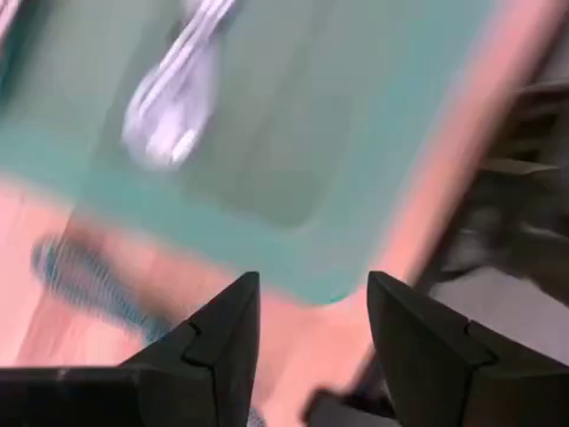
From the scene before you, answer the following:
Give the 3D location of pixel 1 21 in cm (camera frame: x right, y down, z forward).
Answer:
(-10.8, -7.3, 14.4)

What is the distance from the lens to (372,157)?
0.19m

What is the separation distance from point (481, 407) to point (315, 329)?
15.2 centimetres

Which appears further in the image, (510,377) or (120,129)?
(120,129)

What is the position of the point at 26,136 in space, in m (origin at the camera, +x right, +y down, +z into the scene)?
(-0.113, -0.034, 0.165)

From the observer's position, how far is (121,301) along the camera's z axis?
188 millimetres

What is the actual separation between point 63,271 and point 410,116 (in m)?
0.18

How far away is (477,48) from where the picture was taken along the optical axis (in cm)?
18.6

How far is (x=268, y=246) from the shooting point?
0.19m

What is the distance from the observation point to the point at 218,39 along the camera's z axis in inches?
6.67

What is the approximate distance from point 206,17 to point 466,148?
13.8 cm

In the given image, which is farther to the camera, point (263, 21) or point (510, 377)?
point (263, 21)

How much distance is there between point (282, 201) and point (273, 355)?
0.08 metres

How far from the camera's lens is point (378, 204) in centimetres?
19.4

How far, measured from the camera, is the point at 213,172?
0.18 m

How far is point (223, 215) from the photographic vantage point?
186 millimetres
